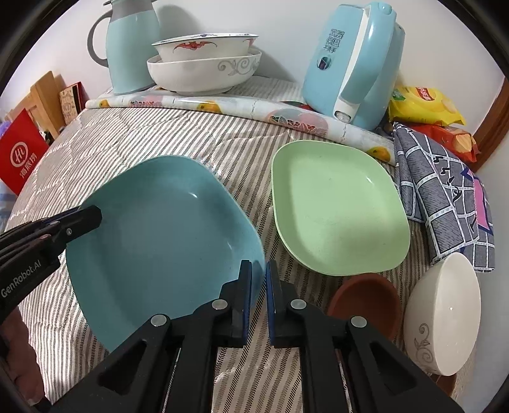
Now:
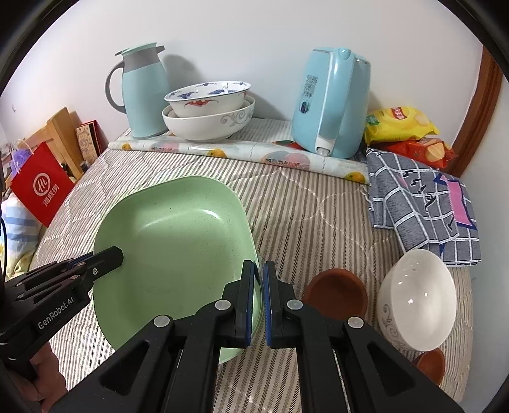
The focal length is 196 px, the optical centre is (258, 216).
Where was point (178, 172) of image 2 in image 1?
[158, 128]
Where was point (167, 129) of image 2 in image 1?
[153, 84]
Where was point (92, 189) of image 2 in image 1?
[60, 153]
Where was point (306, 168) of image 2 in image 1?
[322, 134]
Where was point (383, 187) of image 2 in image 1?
[416, 170]
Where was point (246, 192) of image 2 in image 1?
[244, 155]
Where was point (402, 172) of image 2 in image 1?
[433, 156]
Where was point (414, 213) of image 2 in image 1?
[451, 207]
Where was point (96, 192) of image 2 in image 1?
[64, 157]
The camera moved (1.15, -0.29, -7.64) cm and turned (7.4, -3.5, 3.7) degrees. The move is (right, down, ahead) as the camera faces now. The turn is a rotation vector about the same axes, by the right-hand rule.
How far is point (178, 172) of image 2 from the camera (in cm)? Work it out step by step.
Same point in image 1: (158, 128)
Lens distortion: too large to triangulate
Depth ~ 32.8 cm
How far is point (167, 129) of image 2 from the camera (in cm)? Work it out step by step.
Same point in image 1: (153, 84)
Lens distortion: too large to triangulate
Depth ~ 42.1 cm
